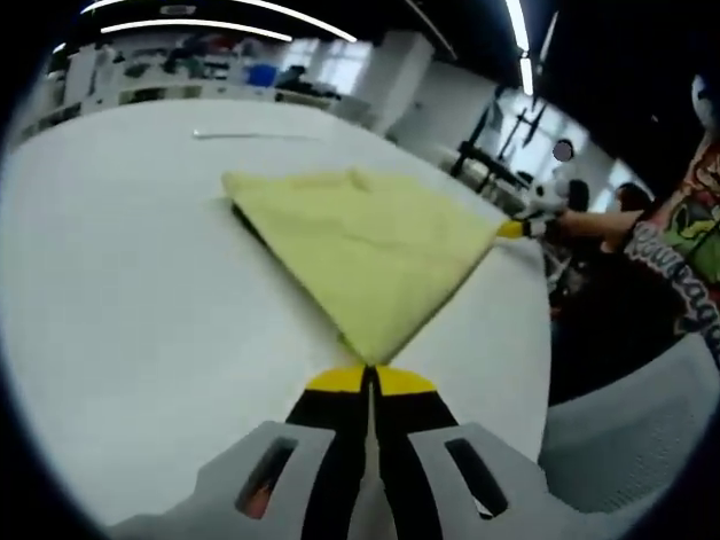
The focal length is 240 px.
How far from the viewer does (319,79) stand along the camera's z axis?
4161mm

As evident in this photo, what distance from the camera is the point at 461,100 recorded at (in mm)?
3476

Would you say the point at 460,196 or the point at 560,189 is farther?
the point at 460,196

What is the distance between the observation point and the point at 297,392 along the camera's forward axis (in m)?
0.105

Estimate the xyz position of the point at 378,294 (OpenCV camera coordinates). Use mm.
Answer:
(13, 17, 168)

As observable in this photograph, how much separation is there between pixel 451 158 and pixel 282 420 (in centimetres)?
229.1

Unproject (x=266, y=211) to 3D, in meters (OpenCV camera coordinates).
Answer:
(-0.081, -0.050, 0.196)

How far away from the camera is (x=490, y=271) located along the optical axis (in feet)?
0.944

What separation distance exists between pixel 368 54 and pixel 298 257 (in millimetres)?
5216

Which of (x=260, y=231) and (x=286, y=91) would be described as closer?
(x=260, y=231)

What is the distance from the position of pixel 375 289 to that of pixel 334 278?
3.0 cm

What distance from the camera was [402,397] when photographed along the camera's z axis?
0.082m

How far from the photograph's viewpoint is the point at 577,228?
0.340 metres

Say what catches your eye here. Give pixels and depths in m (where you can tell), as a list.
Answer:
- white table (130, 281)
- yellow garment (365, 241): 0.216 m

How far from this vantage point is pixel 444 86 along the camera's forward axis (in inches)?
138.95

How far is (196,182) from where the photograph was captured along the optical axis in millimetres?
201

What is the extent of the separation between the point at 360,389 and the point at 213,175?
259 mm

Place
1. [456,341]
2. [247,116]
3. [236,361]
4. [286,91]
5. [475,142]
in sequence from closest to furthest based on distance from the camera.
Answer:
[236,361]
[456,341]
[247,116]
[475,142]
[286,91]
